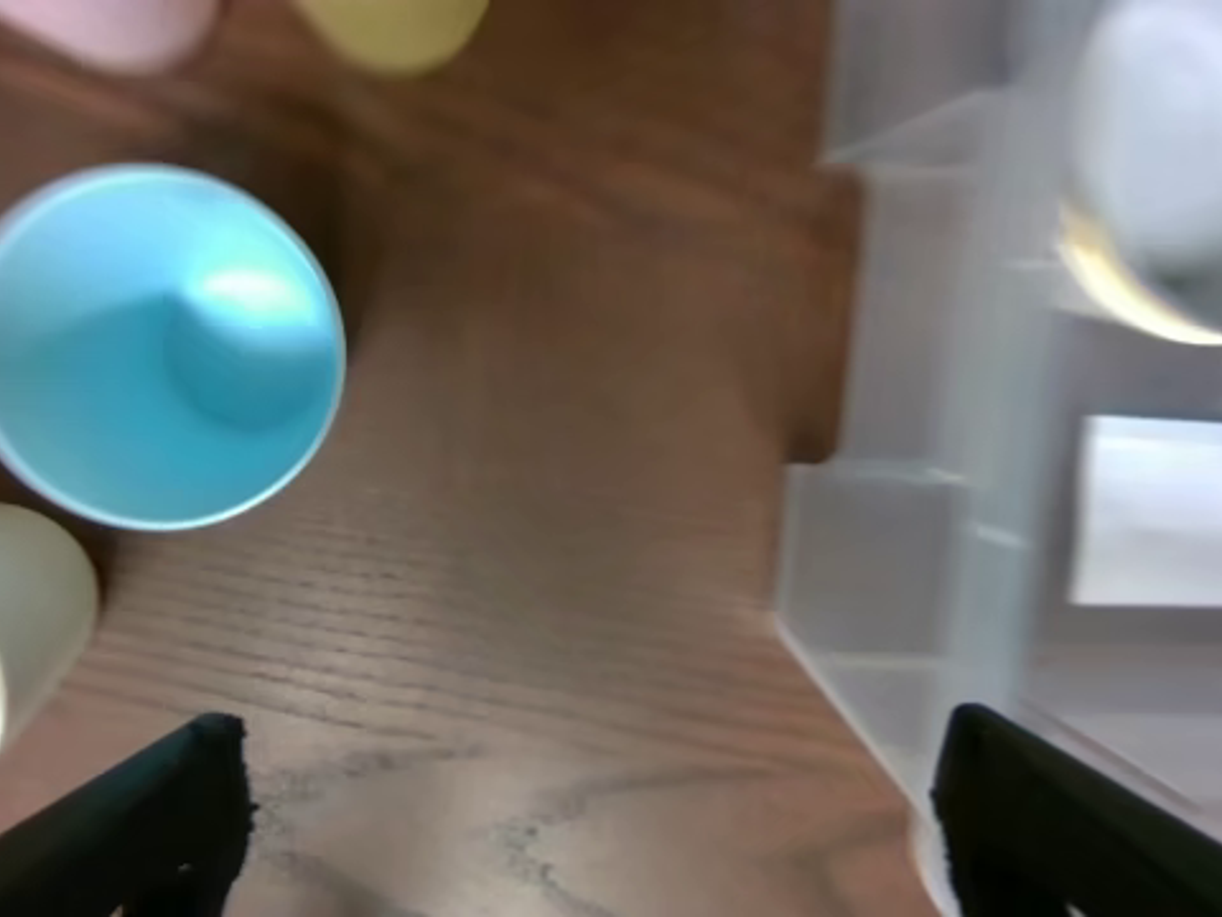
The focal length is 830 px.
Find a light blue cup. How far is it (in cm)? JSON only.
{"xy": [148, 329], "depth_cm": 23.4}
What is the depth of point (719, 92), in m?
0.267
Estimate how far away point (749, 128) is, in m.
0.270
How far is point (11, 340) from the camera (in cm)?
17.7
